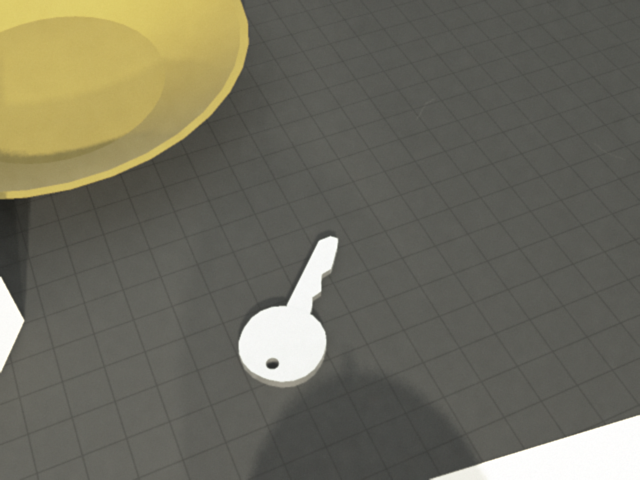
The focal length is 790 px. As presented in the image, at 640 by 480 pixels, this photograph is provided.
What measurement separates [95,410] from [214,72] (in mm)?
129

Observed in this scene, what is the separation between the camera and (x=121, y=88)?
11.89 inches

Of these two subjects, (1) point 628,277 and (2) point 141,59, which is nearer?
(1) point 628,277

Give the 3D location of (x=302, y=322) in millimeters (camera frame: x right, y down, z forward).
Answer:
(-5, 25, 236)

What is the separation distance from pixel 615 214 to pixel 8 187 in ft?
0.650

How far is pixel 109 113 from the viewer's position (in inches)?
11.54

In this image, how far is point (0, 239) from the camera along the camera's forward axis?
10.28 inches

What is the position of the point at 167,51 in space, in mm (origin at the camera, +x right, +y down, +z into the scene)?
(-60, -74, 313)

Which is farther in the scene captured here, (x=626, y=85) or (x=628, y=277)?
(x=626, y=85)

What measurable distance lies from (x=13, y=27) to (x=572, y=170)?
22.9cm

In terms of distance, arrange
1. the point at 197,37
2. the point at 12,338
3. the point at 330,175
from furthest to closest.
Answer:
the point at 197,37 > the point at 330,175 > the point at 12,338

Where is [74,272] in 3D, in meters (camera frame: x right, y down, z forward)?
(-0.078, 0.010, 0.253)

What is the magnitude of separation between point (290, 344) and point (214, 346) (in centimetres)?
2.3

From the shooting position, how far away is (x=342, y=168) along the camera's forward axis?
281 millimetres

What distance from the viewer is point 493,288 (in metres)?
0.248

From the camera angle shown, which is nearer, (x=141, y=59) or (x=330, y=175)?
(x=330, y=175)

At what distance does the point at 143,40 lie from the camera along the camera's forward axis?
0.320 meters

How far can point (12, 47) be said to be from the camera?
1.042ft

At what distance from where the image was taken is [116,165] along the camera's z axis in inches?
9.92

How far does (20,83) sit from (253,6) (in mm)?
102

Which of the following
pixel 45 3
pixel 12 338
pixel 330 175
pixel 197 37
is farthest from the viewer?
pixel 45 3

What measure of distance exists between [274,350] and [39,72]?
0.157m

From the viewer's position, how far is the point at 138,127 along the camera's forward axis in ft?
0.942
